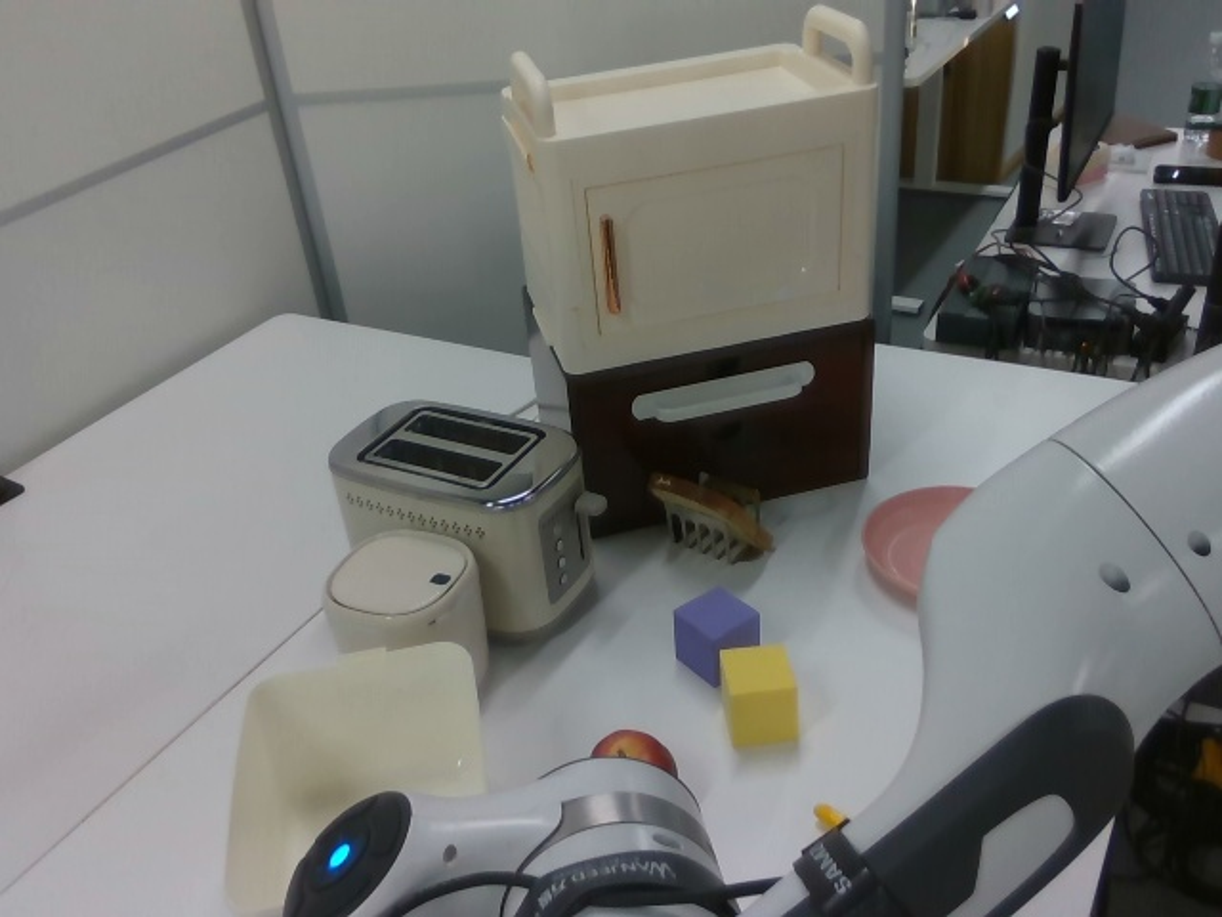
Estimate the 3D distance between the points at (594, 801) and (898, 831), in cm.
13.8
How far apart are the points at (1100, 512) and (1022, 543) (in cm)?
2.9
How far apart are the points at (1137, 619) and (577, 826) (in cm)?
22.8
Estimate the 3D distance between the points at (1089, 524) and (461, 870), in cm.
27.6
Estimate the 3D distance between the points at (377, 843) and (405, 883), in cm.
2.1
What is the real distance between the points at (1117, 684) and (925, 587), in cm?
8.1
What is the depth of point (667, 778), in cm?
51.1
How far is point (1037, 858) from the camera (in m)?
0.400
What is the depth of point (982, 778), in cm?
39.1
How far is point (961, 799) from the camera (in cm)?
39.1
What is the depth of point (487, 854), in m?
0.468
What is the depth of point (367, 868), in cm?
45.6
